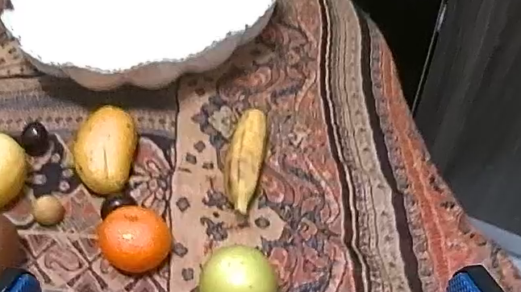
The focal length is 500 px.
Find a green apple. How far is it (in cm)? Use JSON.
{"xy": [237, 277], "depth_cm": 28.5}
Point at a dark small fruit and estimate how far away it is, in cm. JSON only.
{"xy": [35, 136], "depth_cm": 39.6}
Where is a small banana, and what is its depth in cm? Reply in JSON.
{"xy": [246, 150], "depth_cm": 36.8}
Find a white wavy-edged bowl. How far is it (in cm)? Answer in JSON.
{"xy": [143, 6], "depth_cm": 55.0}
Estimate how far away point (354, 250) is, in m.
0.33
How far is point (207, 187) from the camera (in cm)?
37.6
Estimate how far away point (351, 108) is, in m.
0.43
